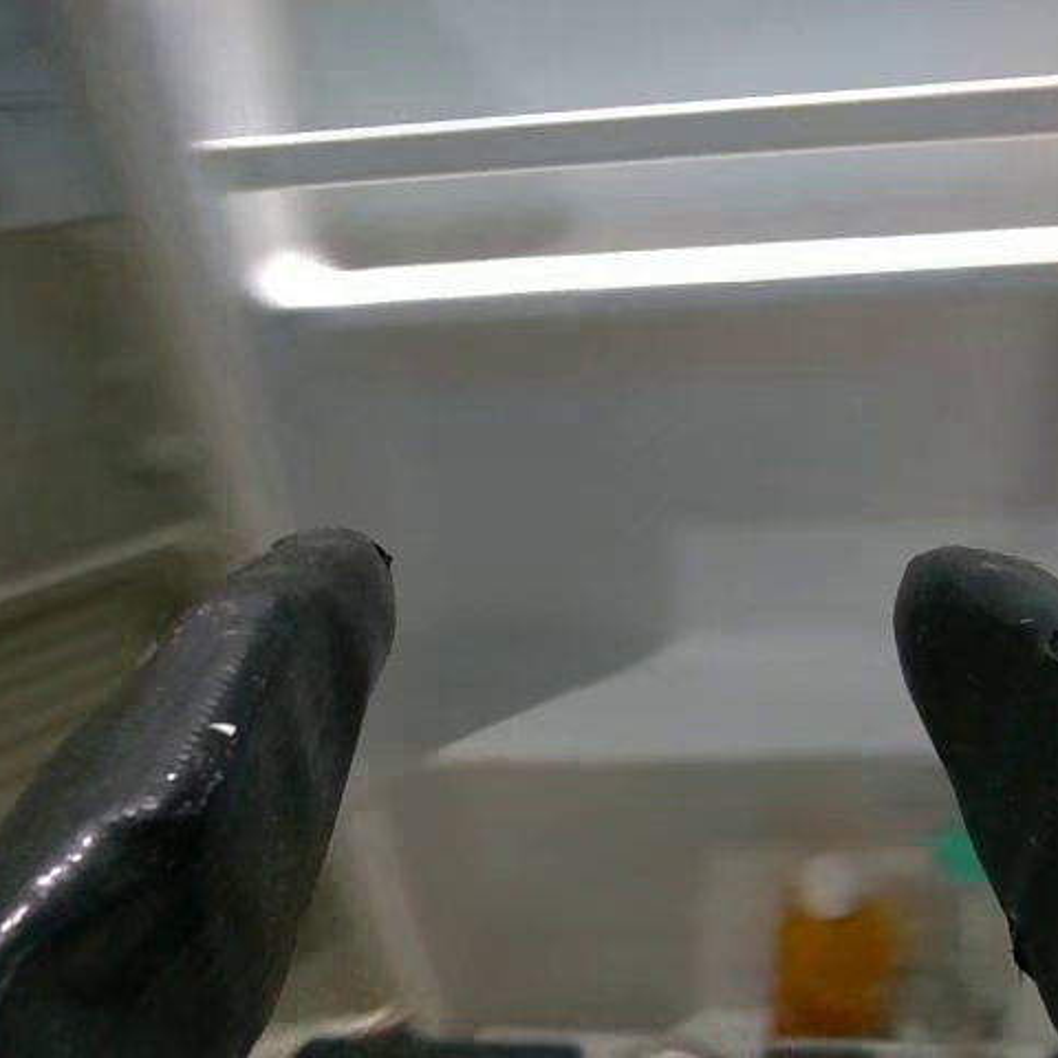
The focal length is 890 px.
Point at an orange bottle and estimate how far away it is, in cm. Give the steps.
Pixel: (836, 946)
Endpoints: (776, 945), (895, 945)
Span in the image = 895 - 776 = 119 px
Physical span ≈ 6.9 cm
Depth = focal length * physical span / span in the image = 890 * 6.9 / 119 = 51.6 cm
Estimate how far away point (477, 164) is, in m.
0.29
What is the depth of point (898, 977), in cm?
52.3
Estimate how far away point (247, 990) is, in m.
0.07
